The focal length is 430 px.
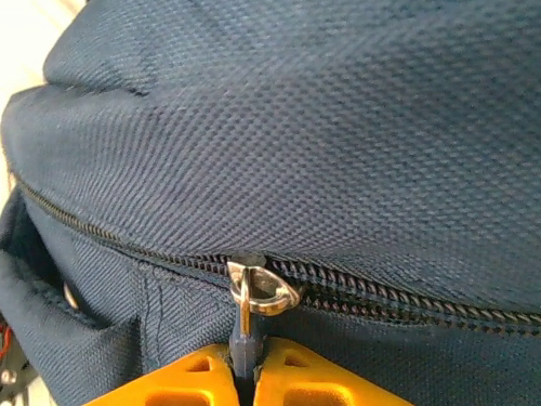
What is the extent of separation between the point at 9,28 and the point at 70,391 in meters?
0.596

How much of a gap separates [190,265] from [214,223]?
0.045 ft

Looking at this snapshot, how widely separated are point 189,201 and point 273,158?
19mm

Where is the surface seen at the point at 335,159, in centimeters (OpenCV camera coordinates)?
(1.0, -0.6, 6.5)

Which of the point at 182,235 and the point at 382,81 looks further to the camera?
the point at 182,235

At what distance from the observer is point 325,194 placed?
6.8 centimetres

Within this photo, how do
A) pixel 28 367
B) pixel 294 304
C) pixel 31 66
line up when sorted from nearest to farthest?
pixel 294 304
pixel 28 367
pixel 31 66

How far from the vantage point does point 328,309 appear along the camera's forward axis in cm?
8.2

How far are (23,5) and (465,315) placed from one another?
25.24 inches

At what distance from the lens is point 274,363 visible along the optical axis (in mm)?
79

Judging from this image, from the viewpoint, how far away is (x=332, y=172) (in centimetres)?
6.6

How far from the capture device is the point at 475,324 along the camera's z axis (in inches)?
3.02

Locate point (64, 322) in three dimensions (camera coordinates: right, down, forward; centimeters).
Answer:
(-5.3, 3.1, 10.5)

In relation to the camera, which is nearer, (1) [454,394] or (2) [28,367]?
(1) [454,394]

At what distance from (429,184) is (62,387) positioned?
0.098 meters

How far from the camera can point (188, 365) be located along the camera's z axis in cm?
7.8

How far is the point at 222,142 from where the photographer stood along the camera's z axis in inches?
2.66

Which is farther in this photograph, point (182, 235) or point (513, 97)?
point (182, 235)

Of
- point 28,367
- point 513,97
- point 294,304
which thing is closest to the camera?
point 513,97

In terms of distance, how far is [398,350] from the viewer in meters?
0.086

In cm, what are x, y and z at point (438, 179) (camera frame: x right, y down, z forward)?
(2.4, -0.3, 6.3)

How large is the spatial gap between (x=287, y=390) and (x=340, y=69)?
51 mm

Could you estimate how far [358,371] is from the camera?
9.0 centimetres
